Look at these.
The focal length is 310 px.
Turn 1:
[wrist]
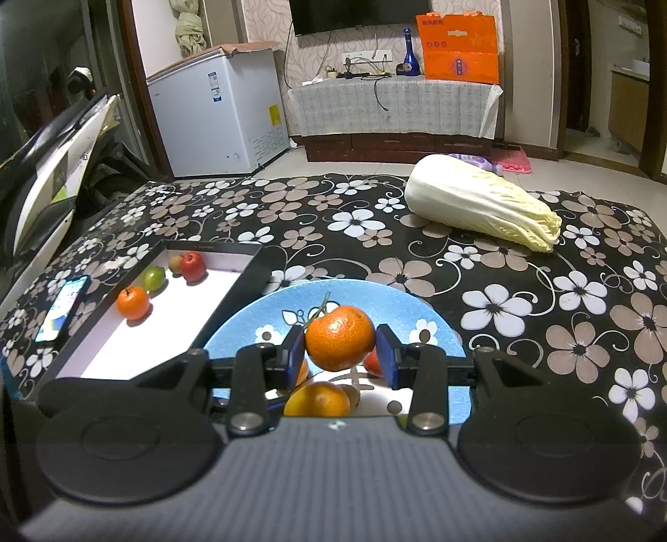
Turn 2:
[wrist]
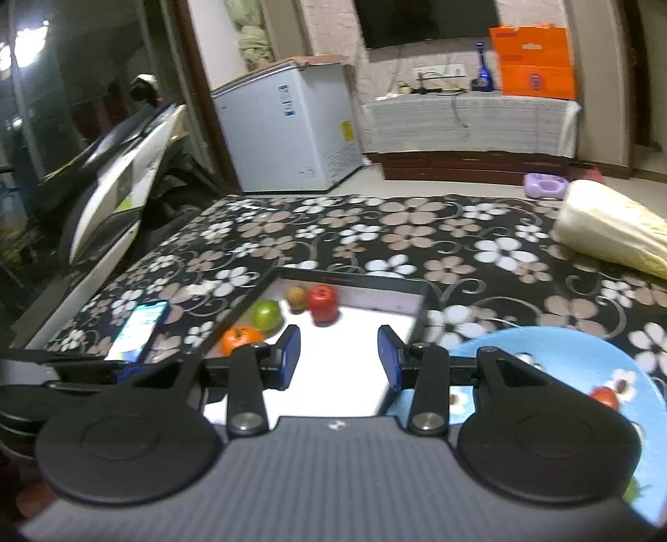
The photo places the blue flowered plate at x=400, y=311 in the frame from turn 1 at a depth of 9.9 in.
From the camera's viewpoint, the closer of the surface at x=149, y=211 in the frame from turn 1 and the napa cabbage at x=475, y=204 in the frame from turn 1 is the napa cabbage at x=475, y=204 in the frame from turn 1.
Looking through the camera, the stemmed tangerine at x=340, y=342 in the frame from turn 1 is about 5.3 in away.
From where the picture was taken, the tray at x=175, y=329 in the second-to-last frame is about 11.7 in away.
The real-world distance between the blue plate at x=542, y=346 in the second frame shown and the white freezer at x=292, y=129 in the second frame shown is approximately 73.3 in.
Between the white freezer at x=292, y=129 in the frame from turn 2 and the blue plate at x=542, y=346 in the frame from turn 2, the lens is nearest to the blue plate.
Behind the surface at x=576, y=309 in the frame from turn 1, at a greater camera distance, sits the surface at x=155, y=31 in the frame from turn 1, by 53.4 in.
